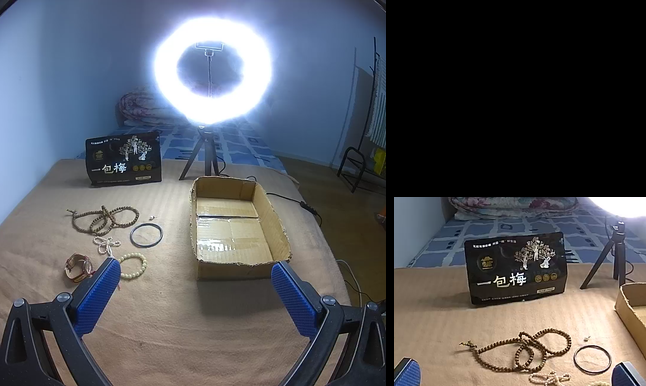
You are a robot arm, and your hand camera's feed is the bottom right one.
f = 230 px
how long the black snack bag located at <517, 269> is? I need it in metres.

Approximately 0.242 m

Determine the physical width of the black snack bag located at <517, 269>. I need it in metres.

Approximately 0.152 m

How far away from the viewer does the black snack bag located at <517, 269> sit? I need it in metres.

Approximately 0.537 m

